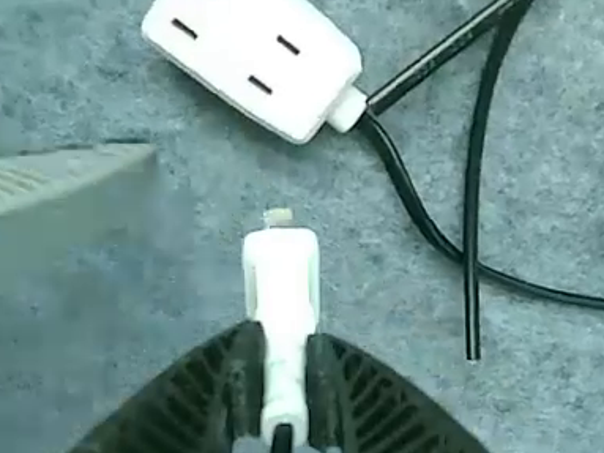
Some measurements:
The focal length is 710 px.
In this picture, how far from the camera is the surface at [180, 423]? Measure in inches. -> 4.0
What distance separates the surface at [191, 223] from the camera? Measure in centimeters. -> 20.8
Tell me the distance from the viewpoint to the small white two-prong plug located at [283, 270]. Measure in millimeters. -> 142
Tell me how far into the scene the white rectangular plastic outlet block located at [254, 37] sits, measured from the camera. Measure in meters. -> 0.172
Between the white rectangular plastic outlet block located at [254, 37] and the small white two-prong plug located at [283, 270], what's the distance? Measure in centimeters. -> 6.2
